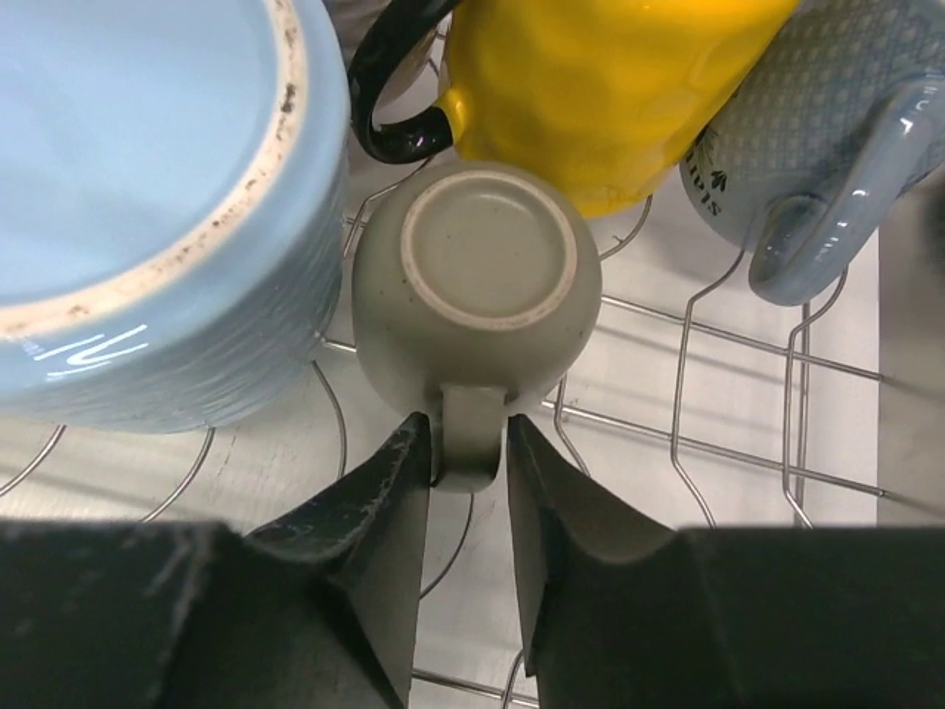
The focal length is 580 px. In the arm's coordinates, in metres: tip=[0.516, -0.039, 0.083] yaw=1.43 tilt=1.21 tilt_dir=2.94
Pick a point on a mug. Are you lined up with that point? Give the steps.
Mug: pixel (477, 276)
Spot straight below the gripper: (469, 426)
Offset right in the image ~ -0.003 m
Offset up in the image ~ 0.027 m
Image right, in the arm's axes = (cos(yaw), sin(yaw)) = (cos(1.43), sin(1.43)) = (0.140, 0.990)
Image up, in the arm's axes = (-sin(yaw), cos(yaw)) = (-0.990, 0.140)
Move = offset right * image right + offset up * image up = -0.003 * (0.140, 0.990) + 0.027 * (-0.990, 0.140) = (-0.027, 0.001) m
New position = tip + move = (0.516, -0.039) + (-0.027, 0.001) = (0.489, -0.038) m
Distance to move = sqrt((-0.027)**2 + 0.001**2) = 0.027 m
Lined up (within 0.02 m)? 0.027 >= 0.02, so no
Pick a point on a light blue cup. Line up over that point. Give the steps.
Light blue cup: pixel (174, 129)
Spot straight below the gripper: (469, 426)
Offset right in the image ~ -0.057 m
Offset up in the image ~ 0.031 m
Image right, in the arm's axes = (cos(yaw), sin(yaw)) = (cos(1.43), sin(1.43)) = (0.140, 0.990)
Image up, in the arm's axes = (-sin(yaw), cos(yaw)) = (-0.990, 0.140)
Move = offset right * image right + offset up * image up = -0.057 * (0.140, 0.990) + 0.031 * (-0.990, 0.140) = (-0.039, -0.052) m
New position = tip + move = (0.516, -0.039) + (-0.039, -0.052) = (0.477, -0.091) m
Distance to move = sqrt((-0.039)**2 + (-0.052)**2) = 0.065 m
Lined up to begin with (within 0.02 m)? 0.065 >= 0.02, so no
